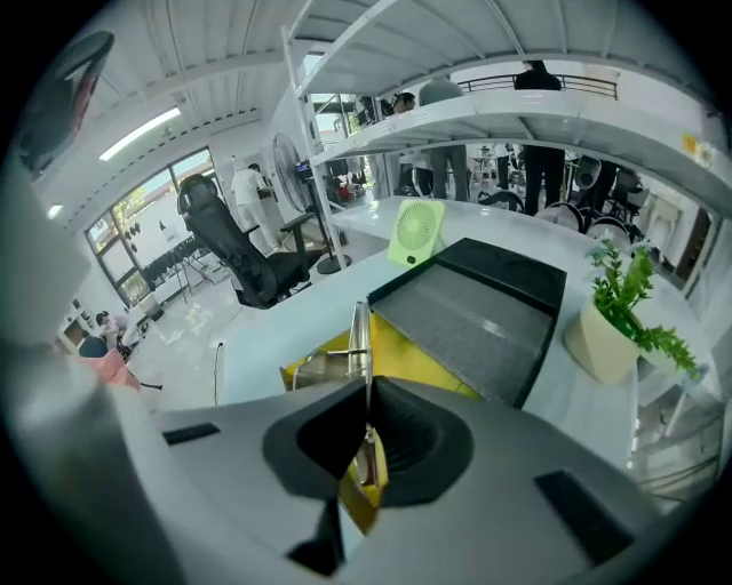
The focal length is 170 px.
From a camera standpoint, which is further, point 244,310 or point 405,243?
point 244,310

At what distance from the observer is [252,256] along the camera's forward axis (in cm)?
79.1

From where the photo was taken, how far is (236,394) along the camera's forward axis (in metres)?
0.211

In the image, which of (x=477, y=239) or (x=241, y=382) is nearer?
(x=241, y=382)

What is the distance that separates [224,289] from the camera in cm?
209.5

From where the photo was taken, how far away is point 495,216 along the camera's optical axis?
67.0 cm

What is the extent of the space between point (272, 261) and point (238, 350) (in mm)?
1084

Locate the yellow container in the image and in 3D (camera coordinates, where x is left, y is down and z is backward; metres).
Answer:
(404, 350), at (-0.047, 0.085, -0.235)

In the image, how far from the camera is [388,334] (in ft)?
0.851

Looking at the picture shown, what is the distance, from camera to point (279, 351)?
277 mm

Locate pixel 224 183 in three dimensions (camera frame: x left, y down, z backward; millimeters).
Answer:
(2760, -2022, -2342)

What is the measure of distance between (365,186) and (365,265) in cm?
474.9

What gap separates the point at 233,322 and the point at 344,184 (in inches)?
157.49

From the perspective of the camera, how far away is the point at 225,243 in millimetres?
747

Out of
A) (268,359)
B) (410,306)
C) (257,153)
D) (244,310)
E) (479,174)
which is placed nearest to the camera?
(410,306)

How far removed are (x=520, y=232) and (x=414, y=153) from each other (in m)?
1.981

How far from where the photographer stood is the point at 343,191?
3.955m

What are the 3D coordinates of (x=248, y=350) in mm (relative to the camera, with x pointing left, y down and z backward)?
(240, 118, -286)
